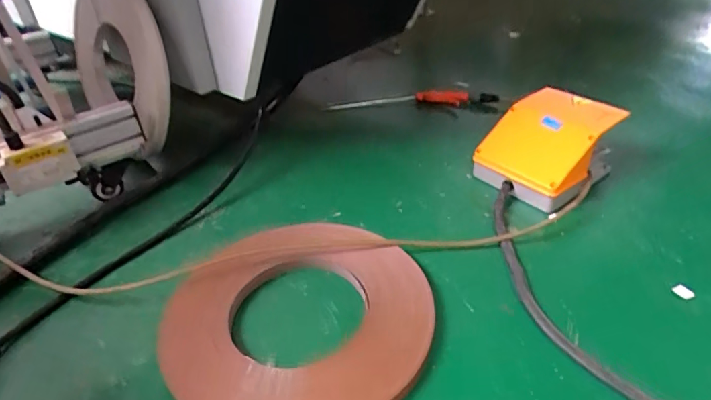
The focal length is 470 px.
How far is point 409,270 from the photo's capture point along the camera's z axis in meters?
0.71

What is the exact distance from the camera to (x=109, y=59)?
1.19m

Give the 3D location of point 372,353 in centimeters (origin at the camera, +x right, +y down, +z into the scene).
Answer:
(2.3, 20.3, 62.7)

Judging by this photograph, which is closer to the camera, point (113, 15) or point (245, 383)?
point (245, 383)

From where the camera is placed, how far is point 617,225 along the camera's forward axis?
804 millimetres

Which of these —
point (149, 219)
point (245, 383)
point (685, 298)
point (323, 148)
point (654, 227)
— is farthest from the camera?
point (323, 148)

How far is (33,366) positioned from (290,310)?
350 mm

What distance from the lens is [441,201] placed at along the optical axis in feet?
3.10

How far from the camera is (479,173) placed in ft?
3.17

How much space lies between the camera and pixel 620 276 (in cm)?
74.2

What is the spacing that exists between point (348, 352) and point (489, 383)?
0.18m

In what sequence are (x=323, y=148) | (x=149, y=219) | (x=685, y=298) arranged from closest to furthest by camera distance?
(x=685, y=298)
(x=149, y=219)
(x=323, y=148)

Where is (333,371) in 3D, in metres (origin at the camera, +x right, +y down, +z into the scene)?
(-0.028, 0.222, 0.612)

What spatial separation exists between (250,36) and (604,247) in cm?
69.0

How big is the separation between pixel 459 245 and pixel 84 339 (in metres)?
0.59

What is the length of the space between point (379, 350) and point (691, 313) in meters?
0.45

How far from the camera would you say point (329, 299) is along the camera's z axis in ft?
2.33

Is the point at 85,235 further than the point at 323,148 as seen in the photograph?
No

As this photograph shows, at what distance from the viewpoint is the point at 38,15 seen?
147.0 centimetres

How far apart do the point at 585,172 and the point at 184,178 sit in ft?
2.61

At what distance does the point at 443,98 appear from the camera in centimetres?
125.0

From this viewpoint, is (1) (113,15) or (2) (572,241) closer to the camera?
(2) (572,241)

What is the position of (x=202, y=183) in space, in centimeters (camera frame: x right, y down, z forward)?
(-31.6, -3.4, 97.9)
